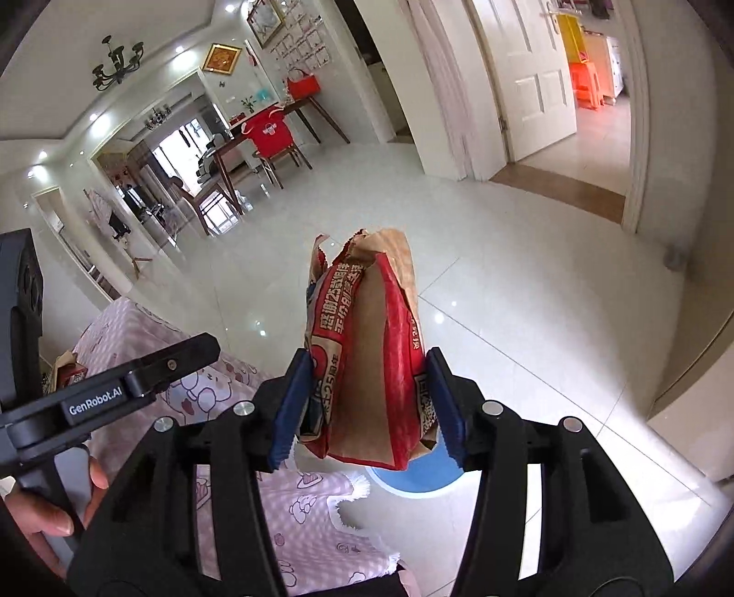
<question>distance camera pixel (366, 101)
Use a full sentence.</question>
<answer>The distance from the camera to pixel (366, 101) is 2.14m.</answer>
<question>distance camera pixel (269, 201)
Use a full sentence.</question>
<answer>The distance from the camera to pixel (269, 201) is 2.51m.</answer>
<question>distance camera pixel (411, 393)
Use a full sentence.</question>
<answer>The distance from the camera to pixel (411, 393) is 0.10m.</answer>
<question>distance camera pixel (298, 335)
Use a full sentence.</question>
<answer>The distance from the camera to pixel (298, 335) is 1.17m.</answer>
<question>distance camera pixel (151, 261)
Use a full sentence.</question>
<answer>The distance from the camera to pixel (151, 261) is 3.37m.</answer>
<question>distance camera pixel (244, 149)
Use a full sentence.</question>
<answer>The distance from the camera to pixel (244, 149) is 3.52m.</answer>
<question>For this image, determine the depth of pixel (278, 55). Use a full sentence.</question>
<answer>From where the picture was taken, pixel (278, 55) is about 2.44m away.</answer>
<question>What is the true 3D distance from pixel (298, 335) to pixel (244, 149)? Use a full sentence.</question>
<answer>The 3D distance between pixel (298, 335) and pixel (244, 149) comes to 3.54m.</answer>
